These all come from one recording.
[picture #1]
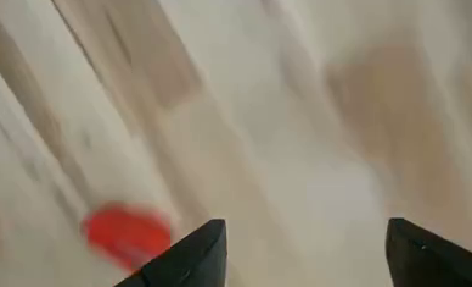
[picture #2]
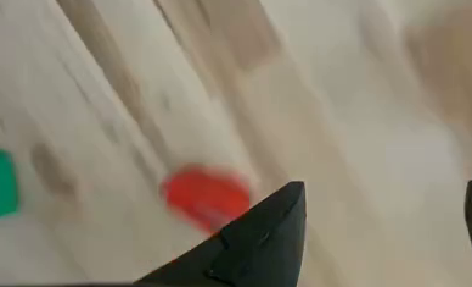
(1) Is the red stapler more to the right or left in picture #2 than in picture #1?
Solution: right
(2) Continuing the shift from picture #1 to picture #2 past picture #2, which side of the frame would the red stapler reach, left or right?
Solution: right
